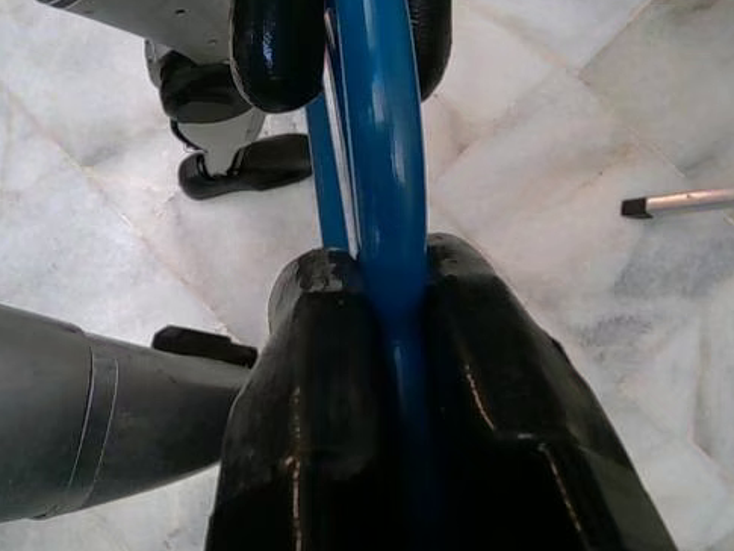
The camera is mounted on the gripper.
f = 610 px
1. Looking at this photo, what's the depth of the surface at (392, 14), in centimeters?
7.5 centimeters
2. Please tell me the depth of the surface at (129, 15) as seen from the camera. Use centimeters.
33.1 centimeters
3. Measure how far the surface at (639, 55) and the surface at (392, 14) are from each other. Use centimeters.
91.5 centimeters
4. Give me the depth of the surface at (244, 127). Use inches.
21.7 inches
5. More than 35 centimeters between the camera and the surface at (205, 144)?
Yes
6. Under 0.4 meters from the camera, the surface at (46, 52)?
No
